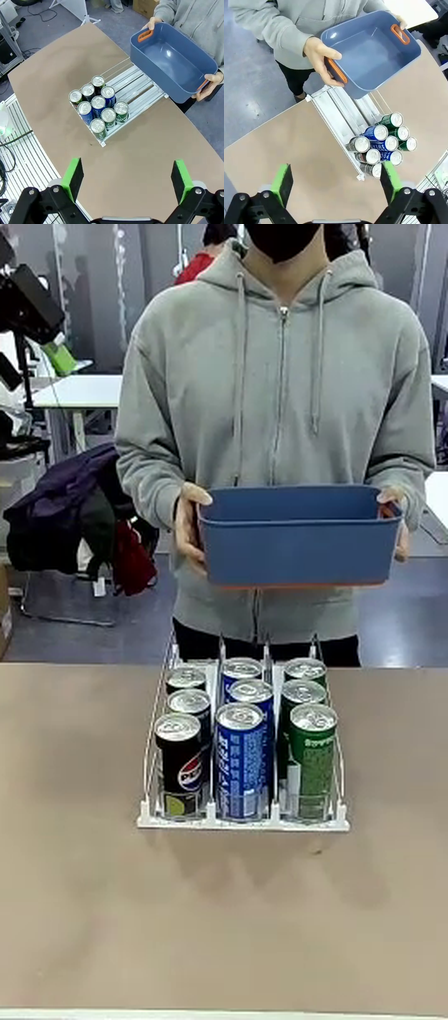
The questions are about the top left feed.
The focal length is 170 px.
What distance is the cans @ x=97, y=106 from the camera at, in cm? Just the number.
59.1
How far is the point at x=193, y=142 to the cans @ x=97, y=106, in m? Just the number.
0.445
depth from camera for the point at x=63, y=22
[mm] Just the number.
2134
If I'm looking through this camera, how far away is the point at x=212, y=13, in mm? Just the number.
448
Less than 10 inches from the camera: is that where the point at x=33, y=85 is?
no
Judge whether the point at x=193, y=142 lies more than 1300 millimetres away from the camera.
no
